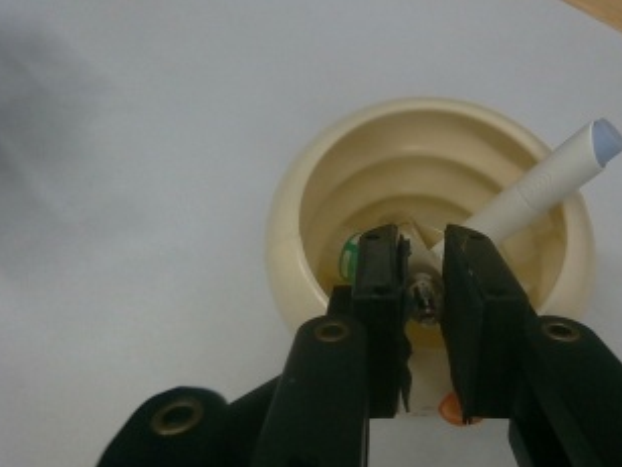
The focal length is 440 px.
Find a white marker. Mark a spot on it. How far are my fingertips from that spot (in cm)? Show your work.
Where the fingertips would meet: pixel (411, 266), depth ≈ 11.2 cm
White marker: pixel (578, 160), depth ≈ 11.5 cm
Ahead = object depth - fingertip depth = 11.5 - 11.2 = 0.3 cm
Right of the fingertips ≈ 4.4 cm
Down from the fingertips ≈ -2.7 cm
Total distance = √(ahead² + right² + down²) = √(0.3² + 4.4² + (-2.7)²) = 5.2 cm
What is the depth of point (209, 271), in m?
0.226
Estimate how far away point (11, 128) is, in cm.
26.3
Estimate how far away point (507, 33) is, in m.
0.292
